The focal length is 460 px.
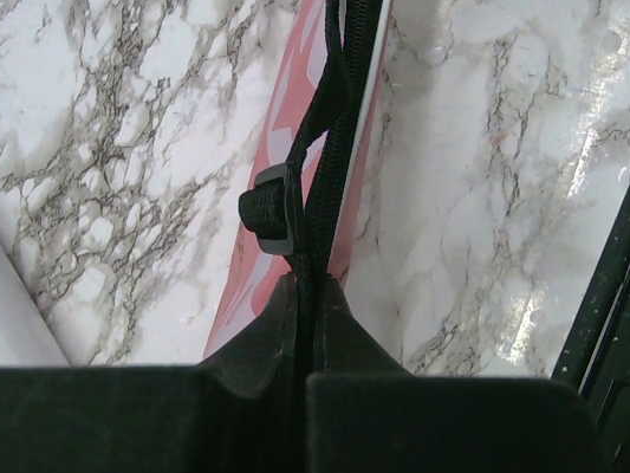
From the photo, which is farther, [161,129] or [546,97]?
[161,129]

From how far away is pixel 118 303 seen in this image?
382 mm

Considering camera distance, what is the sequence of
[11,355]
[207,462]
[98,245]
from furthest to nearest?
[98,245]
[11,355]
[207,462]

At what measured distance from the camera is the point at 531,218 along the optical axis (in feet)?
1.029

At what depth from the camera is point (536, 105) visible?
1.033ft

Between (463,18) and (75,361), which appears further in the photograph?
(75,361)

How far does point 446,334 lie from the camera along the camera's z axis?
32.4cm

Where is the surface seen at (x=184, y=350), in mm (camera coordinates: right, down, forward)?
(-102, 89, 367)

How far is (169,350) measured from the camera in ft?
1.214

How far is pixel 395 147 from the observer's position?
33.6cm

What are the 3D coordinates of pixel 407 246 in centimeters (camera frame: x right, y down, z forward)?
(6.7, 0.7, 33.2)

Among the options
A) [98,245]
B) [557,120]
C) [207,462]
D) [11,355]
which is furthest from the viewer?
[98,245]

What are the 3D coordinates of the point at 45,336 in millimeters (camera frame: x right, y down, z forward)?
(-213, 79, 374)

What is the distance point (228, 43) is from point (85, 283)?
0.228 metres

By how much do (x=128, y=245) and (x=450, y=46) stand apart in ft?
0.964

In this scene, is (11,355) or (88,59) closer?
(11,355)

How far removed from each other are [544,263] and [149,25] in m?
0.359

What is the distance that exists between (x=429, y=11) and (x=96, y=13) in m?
0.278

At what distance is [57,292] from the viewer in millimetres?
395

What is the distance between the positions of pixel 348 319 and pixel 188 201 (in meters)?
0.289

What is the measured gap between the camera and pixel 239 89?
364 mm

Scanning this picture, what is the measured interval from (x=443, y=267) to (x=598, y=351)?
0.118 m

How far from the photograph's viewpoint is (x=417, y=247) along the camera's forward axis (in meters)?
0.330
